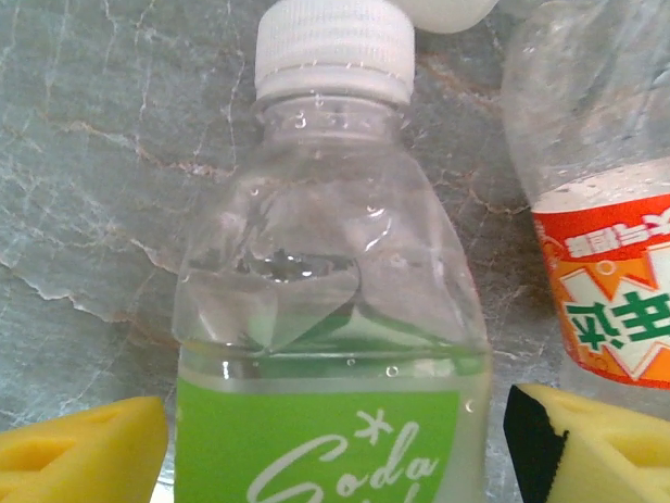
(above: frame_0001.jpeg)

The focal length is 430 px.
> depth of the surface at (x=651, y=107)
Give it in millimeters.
79 millimetres
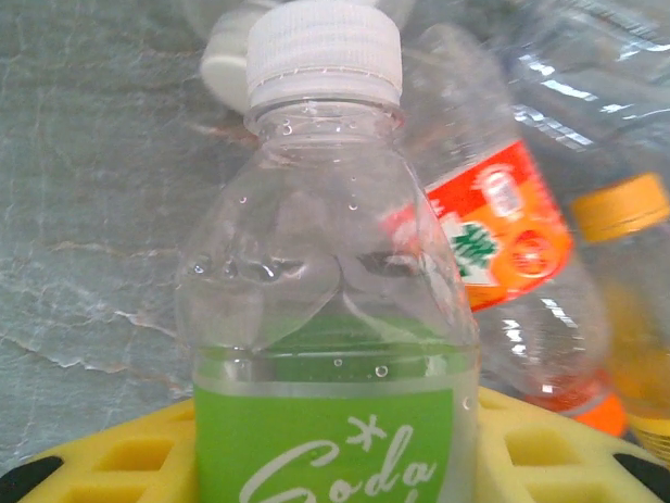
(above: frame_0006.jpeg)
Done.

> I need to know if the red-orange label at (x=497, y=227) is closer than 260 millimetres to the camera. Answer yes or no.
Yes
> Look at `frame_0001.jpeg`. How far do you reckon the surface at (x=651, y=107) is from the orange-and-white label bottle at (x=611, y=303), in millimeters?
40 millimetres
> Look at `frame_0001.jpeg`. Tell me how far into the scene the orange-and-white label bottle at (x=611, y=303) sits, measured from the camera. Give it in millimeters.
92 millimetres
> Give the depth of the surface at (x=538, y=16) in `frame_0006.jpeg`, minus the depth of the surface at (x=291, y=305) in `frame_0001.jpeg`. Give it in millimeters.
93 millimetres
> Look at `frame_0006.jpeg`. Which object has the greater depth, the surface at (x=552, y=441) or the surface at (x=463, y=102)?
The surface at (x=463, y=102)
